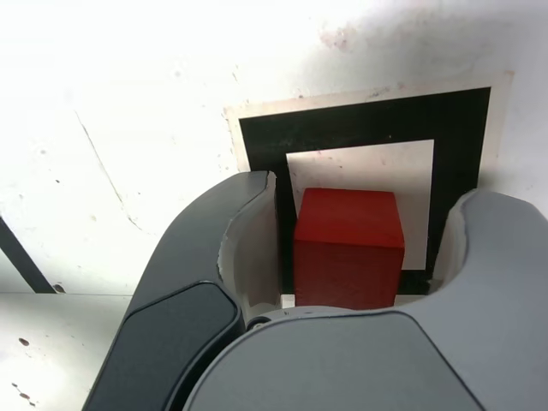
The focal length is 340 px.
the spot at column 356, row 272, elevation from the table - 4 centimeters
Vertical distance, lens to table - 14 centimeters
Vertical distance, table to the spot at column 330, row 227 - 3 centimeters
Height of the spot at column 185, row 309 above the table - 9 centimeters
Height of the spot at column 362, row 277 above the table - 4 centimeters
